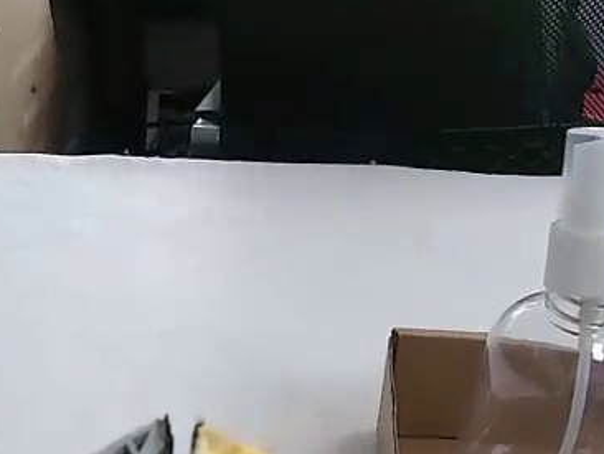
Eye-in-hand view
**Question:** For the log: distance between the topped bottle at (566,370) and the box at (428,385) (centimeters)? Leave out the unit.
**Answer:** 9.7

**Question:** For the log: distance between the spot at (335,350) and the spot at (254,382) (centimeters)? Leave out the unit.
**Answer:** 4.7

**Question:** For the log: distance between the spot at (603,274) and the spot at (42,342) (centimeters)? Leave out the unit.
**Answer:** 25.4

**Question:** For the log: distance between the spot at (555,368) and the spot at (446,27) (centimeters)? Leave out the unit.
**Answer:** 45.2

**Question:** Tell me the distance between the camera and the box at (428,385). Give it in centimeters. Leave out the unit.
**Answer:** 29.8

